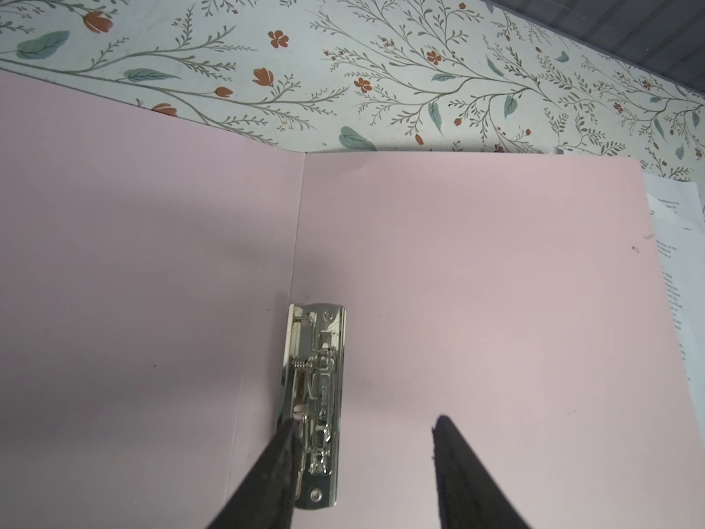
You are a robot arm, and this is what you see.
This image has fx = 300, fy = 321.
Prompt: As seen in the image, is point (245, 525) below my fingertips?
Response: Yes

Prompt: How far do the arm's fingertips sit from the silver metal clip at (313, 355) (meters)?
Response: About 0.080 m

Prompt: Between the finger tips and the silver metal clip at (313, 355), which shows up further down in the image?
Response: The finger tips

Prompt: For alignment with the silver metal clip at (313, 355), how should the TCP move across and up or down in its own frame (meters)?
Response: 0.028 m to the left, 0.031 m down

